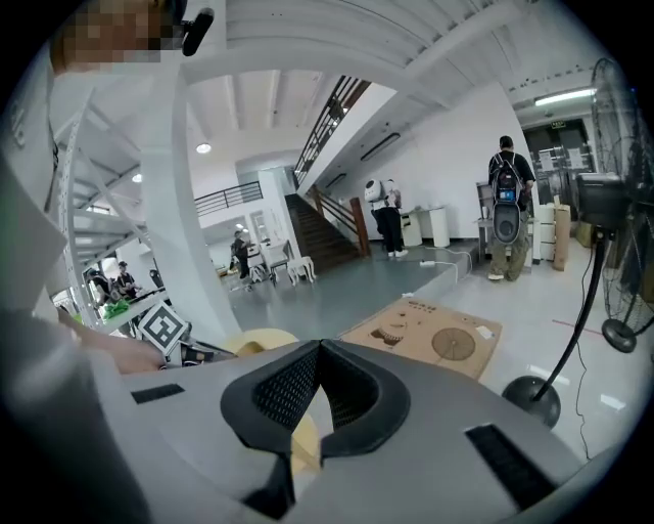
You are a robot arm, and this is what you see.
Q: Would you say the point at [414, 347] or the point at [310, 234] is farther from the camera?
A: point at [310, 234]
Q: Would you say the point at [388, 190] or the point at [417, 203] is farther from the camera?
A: point at [417, 203]
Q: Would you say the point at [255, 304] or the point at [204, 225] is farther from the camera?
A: point at [204, 225]
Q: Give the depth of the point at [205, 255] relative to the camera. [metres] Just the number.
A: 0.81
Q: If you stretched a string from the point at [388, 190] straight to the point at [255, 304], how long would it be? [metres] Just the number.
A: 2.87
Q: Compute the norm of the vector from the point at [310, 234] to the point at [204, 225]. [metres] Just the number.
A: 4.52
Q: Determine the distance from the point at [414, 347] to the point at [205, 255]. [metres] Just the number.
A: 1.35
